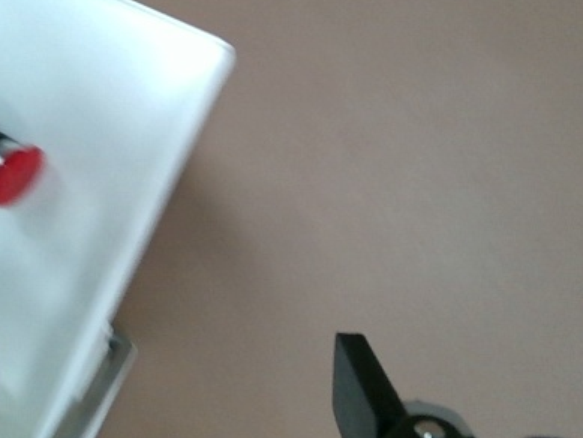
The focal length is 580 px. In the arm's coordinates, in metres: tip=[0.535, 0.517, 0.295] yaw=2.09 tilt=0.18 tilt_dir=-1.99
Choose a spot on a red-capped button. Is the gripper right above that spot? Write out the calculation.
Red-capped button: at (18, 170)
Spot straight below the gripper: (231, 222)
Offset right in the image ≈ -0.102 m
Offset up in the image ≈ 0.047 m
Image right, in the arm's axes = (cos(yaw), sin(yaw)) = (cos(2.09), sin(2.09)) = (-0.496, 0.868)
Image up, in the arm's axes = (-sin(yaw), cos(yaw)) = (-0.868, -0.496)
Move = offset right × image right + offset up × image up = -0.102 × (-0.496, 0.868) + 0.047 × (-0.868, -0.496) = (0.010, -0.112) m
New position = tip + move = (0.535, 0.517) + (0.010, -0.112) = (0.545, 0.405) m
Distance to move = √(0.010² + (-0.112)²) = 0.112 m
Lined up (within 0.02 m)? 0.112 ≥ 0.02, so no
